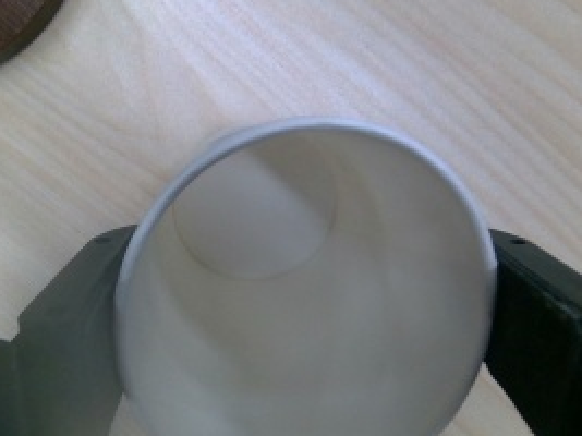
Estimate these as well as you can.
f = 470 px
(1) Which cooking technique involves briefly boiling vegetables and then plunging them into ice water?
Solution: Blanching.
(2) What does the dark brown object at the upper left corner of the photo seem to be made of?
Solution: It seems to be made of dark wood.
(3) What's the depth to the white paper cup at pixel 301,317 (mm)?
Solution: About 135 mm
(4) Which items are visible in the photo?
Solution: A white cup, two dark gripper fingers and part of a dark brown rounded object are visible.
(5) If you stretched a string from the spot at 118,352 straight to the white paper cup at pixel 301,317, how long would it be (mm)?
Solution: About 67 mm
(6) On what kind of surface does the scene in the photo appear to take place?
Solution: The scene appears to take place on a pale surface with a light wood grain.
